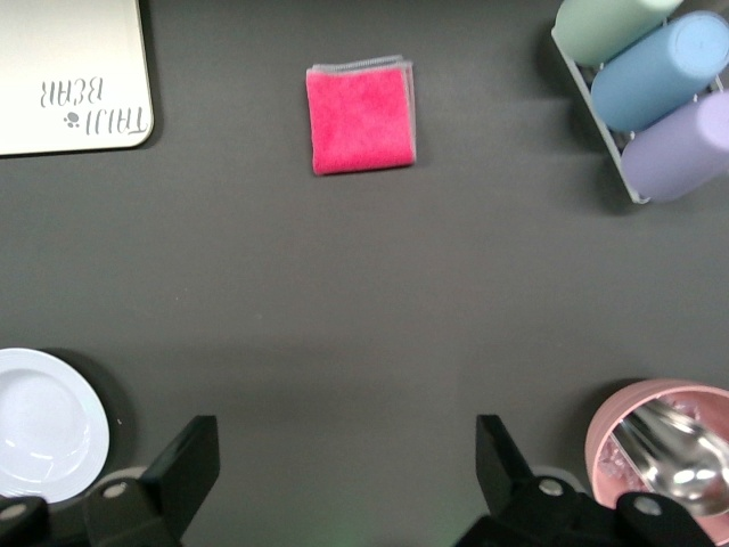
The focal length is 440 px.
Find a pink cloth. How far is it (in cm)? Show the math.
Pixel: (360, 101)
Edges: (358, 62), (366, 170)
Apparent size = sqrt((366 - 358)^2 + (170 - 62)^2) = 108 px
True size: about 12.4 cm
Depth = focal length * true size / apparent size = 440 * 12.4 / 108 = 50.5 cm
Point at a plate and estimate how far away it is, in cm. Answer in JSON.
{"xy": [54, 426], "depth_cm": 60.7}
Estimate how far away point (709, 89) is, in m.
0.38
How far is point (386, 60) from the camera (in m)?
0.51
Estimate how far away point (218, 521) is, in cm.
62.0
